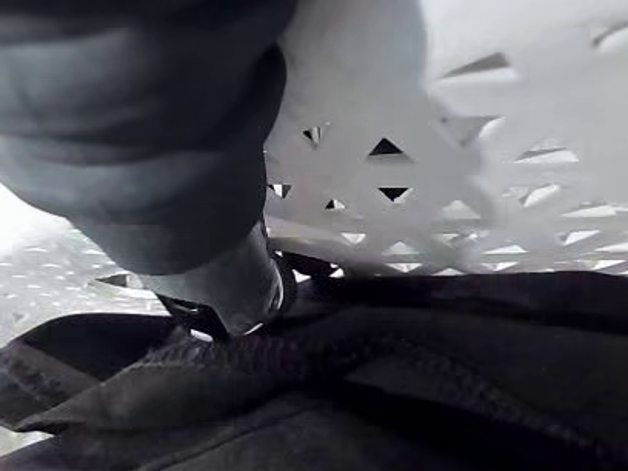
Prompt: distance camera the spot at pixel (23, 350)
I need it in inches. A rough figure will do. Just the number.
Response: 6

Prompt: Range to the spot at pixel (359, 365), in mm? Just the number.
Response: 99

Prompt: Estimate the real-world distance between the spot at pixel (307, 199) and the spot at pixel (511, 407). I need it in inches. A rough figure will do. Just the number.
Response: 2

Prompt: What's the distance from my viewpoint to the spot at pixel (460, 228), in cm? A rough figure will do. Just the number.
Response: 9

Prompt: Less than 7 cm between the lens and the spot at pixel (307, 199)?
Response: no

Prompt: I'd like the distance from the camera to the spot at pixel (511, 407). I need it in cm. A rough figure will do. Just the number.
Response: 9

